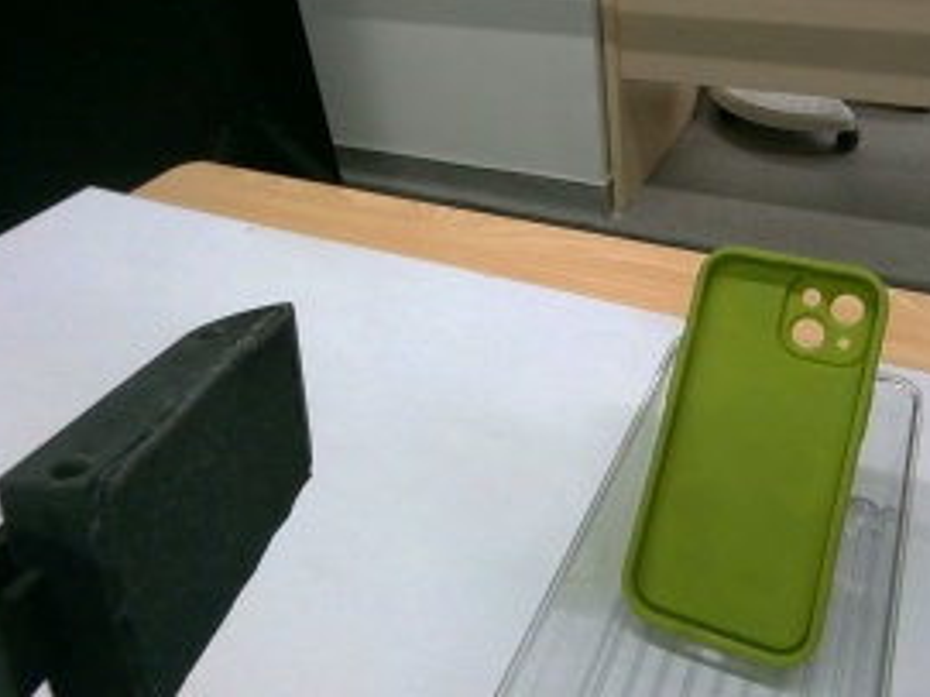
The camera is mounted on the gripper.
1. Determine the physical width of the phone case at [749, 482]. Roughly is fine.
roughly 0.07 m
